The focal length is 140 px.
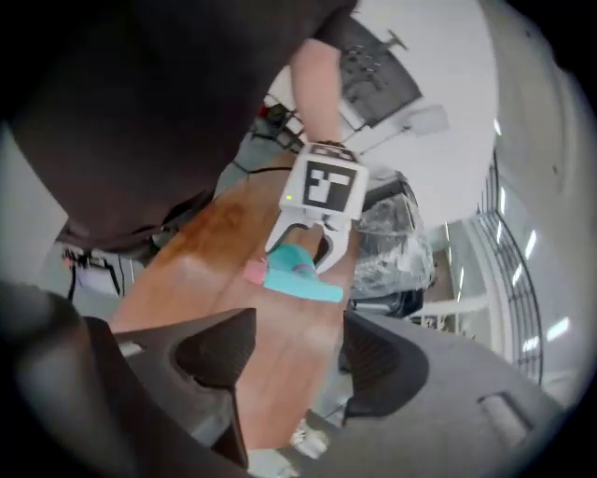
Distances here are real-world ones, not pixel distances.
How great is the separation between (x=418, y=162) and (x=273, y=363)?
2297mm

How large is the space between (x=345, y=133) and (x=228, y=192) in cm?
173.1

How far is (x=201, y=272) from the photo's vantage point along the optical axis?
256 millimetres

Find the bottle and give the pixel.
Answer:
(296, 271)

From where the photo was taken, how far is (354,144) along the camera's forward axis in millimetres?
1483

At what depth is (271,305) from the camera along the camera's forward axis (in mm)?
339

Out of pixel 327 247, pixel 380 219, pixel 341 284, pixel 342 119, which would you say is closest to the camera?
pixel 327 247

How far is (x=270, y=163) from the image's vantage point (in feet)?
1.51

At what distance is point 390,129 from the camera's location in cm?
119.4

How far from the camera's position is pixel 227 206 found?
33.0 centimetres

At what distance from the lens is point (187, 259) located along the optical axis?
24.6 cm

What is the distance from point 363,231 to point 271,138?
4.832ft

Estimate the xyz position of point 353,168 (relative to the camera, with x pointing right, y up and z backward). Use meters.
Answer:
(0.050, 0.066, -0.120)

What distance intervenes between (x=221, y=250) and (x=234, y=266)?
4.7 cm

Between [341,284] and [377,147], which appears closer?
[341,284]

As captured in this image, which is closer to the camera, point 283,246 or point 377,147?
point 283,246

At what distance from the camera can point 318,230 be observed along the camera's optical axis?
53.0cm

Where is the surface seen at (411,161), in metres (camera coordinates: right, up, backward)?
(1.419, 0.982, -1.382)
